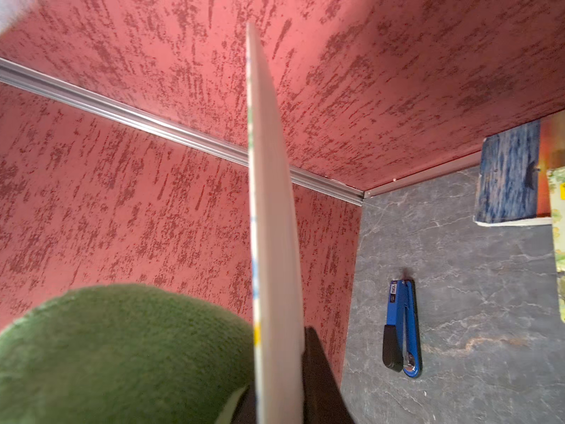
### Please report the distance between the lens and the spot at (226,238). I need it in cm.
61.9

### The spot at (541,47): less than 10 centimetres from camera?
no

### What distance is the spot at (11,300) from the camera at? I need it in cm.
47.8

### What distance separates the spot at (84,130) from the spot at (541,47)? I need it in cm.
79.0

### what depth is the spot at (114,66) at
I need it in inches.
17.0

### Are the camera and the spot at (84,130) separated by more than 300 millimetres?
yes

